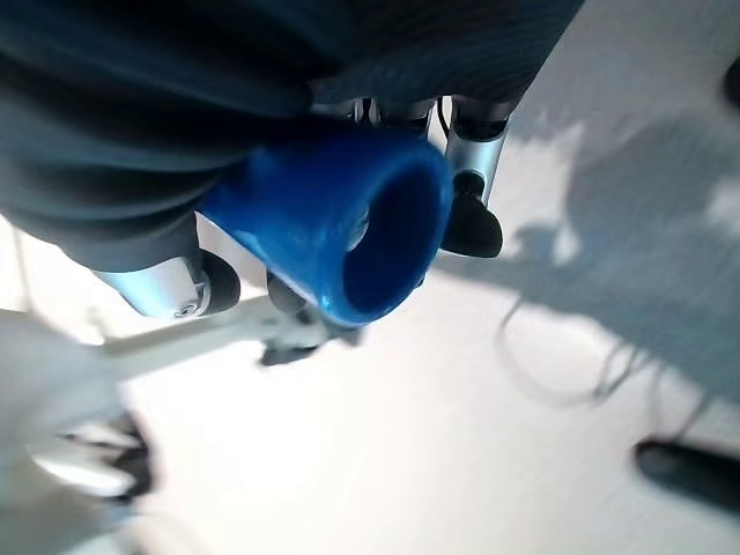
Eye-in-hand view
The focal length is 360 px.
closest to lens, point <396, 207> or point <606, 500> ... point <396, 207>
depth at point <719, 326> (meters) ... 0.358
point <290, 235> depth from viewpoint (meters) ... 0.074
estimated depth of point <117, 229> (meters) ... 0.067
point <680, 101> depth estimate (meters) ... 0.333
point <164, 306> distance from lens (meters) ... 0.097
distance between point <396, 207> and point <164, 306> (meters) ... 0.066
